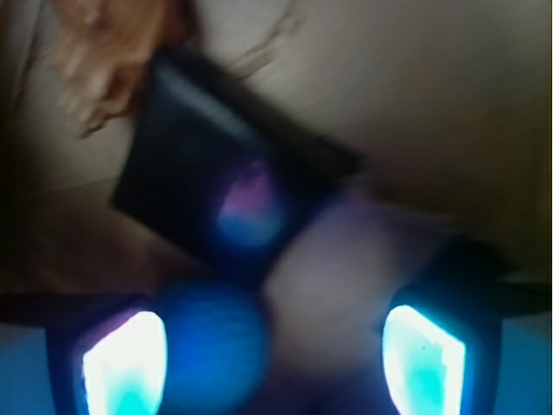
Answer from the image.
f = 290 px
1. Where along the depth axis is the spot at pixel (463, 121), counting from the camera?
Somewhere near 92 millimetres.
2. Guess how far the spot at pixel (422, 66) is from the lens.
Maybe 88 millimetres.
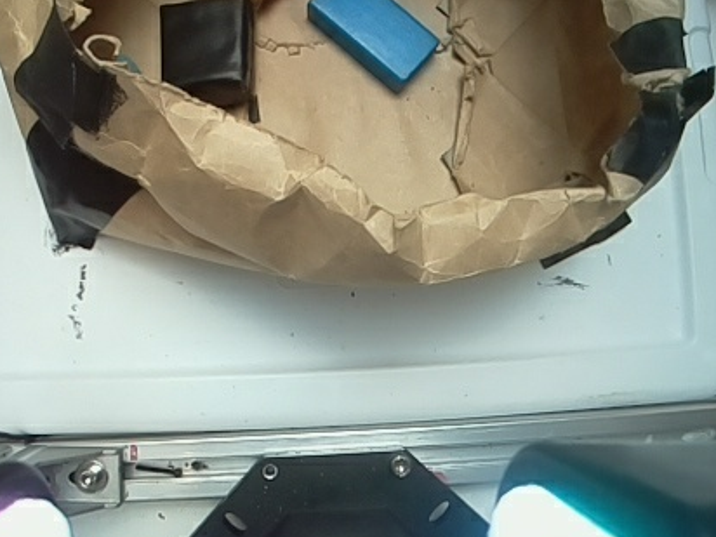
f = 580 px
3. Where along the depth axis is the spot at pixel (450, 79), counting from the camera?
Somewhere near 295 millimetres.
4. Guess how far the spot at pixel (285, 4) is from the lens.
Maybe 289 millimetres.
